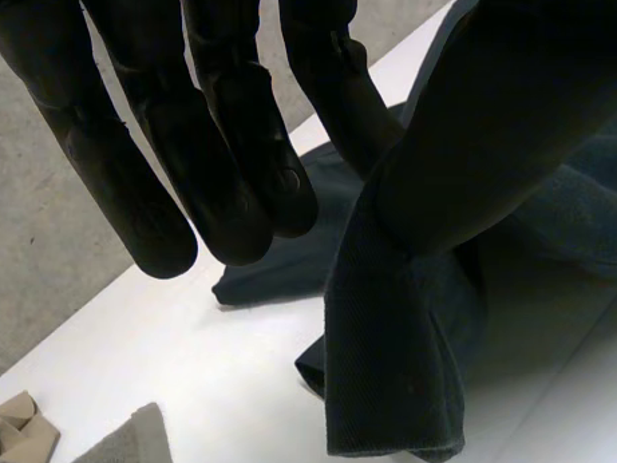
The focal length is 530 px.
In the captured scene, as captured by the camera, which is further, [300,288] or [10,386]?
[10,386]

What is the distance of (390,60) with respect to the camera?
2.664 ft

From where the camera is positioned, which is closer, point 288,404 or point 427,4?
point 288,404

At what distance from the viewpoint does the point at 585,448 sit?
209mm

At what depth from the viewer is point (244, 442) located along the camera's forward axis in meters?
0.308

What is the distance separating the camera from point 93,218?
636 millimetres

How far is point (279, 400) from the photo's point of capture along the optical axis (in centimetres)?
32.3

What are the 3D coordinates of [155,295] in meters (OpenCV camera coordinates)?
(-0.163, 0.068, 0.556)

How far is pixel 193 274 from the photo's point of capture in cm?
54.7

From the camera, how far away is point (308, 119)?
776mm

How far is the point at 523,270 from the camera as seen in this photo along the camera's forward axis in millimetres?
309

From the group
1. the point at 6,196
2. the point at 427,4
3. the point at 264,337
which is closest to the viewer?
the point at 264,337

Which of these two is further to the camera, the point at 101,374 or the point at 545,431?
the point at 101,374

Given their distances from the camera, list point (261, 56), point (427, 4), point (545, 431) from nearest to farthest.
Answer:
point (545, 431), point (261, 56), point (427, 4)

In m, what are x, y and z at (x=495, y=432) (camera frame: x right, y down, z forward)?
(0.085, 0.092, 0.234)

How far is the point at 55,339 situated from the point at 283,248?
0.333 metres

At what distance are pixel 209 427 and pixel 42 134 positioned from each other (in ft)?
1.387

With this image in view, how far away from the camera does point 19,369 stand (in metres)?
0.582

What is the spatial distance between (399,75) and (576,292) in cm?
51.2

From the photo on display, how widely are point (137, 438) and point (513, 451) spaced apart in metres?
0.248

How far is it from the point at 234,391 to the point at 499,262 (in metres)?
0.193

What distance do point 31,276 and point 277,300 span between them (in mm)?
352

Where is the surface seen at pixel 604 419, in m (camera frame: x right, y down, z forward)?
(0.124, 0.079, 0.216)
